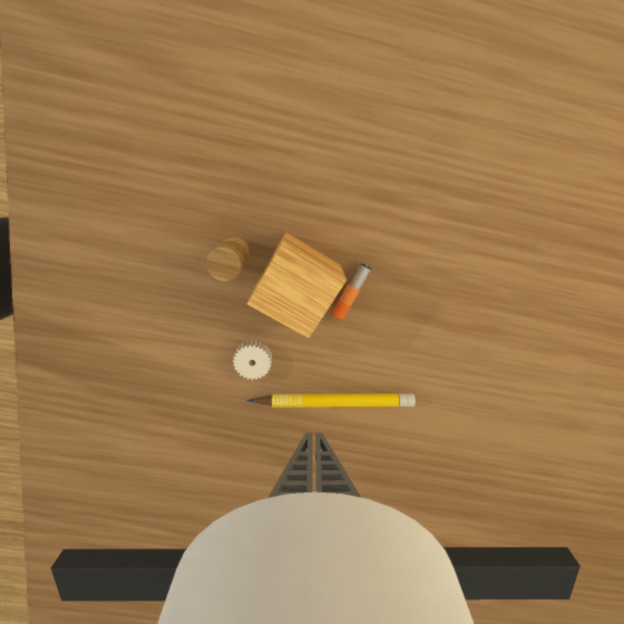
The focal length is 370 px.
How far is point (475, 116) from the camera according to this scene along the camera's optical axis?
249 mm

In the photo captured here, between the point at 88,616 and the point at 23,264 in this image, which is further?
the point at 88,616

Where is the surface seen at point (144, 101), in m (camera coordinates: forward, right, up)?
(0.241, -0.109, 0.136)

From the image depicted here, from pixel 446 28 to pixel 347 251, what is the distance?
15.0 centimetres

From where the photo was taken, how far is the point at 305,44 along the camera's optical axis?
23.3 cm

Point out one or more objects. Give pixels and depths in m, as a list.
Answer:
- gear (252, 359): 0.291 m
- cylinder (227, 259): 0.232 m
- pen (337, 400): 0.307 m
- block (298, 285): 0.236 m
- battery (351, 291): 0.276 m

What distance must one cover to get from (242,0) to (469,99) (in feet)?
0.509

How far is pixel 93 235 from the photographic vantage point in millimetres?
268

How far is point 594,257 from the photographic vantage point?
28.3 centimetres

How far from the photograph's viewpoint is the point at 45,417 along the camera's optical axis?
317 millimetres

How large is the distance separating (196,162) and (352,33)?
128 millimetres

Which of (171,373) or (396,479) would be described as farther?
(396,479)

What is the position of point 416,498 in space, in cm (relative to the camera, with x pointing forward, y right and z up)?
(35.6, 10.0, -17.8)

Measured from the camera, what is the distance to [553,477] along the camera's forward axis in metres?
0.352

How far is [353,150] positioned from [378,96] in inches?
1.42

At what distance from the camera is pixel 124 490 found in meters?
0.344

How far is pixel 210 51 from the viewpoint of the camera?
233 millimetres

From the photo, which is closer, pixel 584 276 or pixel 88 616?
pixel 584 276
